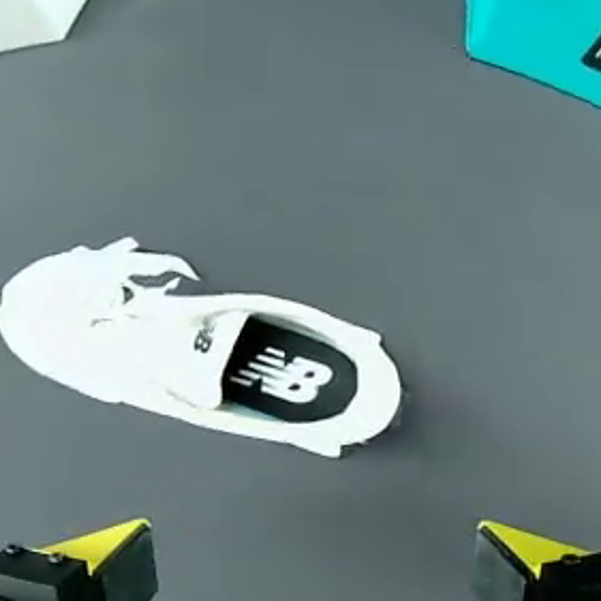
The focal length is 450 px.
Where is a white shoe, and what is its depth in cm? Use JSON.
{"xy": [268, 368], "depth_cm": 28.4}
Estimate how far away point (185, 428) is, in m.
0.32
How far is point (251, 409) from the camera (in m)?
0.28
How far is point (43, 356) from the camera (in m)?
0.26
